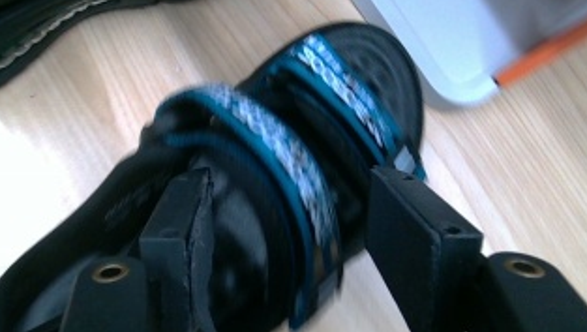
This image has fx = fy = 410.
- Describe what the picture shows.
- A black sandal with patterned blue straps lies on a light wooden surface between two dark gripper fingers, with part of a pale grey object with an orange edge at the top right and another black item at the top left.
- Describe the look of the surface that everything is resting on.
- It is light-coloured wood with a visible grain.
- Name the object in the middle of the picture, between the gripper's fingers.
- a black sandal with blue straps
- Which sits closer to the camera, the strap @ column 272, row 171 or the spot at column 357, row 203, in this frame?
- The strap @ column 272, row 171
